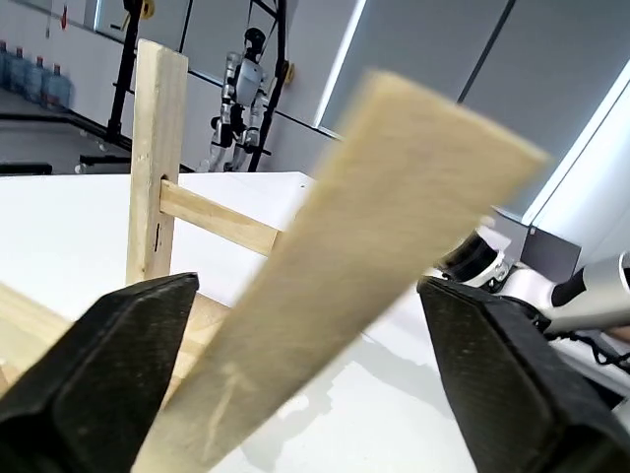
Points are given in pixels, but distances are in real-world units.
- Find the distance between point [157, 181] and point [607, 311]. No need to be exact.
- 435 mm
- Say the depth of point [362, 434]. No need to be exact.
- 294 mm
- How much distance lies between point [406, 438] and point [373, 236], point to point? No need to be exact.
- 315 mm
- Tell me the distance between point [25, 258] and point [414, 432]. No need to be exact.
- 445 mm
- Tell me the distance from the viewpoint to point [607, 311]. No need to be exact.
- 298 mm
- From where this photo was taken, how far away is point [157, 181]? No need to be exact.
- 232 mm
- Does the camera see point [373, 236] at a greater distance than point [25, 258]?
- no
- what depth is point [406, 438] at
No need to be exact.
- 313 mm
